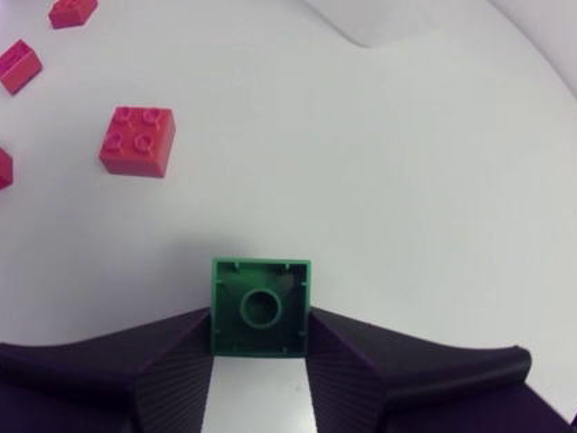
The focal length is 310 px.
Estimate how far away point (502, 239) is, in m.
0.17
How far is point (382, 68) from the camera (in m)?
0.20
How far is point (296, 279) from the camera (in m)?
0.10
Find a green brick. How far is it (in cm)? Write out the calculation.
Position in the image: (258, 286)
Opposite edges: (258, 357), (261, 260)
Size in the image = sqrt((261 - 258)^2 + (357 - 260)^2) = 97 px
True size ≈ 3.1 cm
Distance from the camera = focal length * true size / size in the image = 310 * 3.1 / 97 = 9.9 cm
